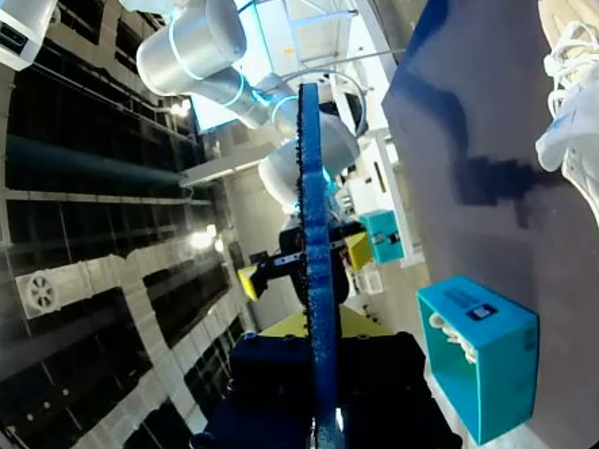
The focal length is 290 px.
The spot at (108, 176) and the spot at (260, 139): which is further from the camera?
the spot at (260, 139)
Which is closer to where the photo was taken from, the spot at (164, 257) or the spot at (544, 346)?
the spot at (544, 346)
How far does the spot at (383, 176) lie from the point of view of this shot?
around 1.54m
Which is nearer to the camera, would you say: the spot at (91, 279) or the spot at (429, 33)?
the spot at (429, 33)
